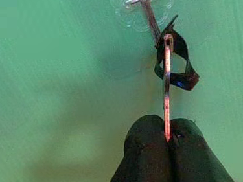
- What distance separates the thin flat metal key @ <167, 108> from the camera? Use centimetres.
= 10.3
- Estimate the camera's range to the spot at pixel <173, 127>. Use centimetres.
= 9.6
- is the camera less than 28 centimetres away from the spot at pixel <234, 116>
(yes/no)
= Yes
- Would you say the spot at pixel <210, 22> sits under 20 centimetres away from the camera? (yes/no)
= Yes
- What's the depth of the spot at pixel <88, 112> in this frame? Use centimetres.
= 12.2
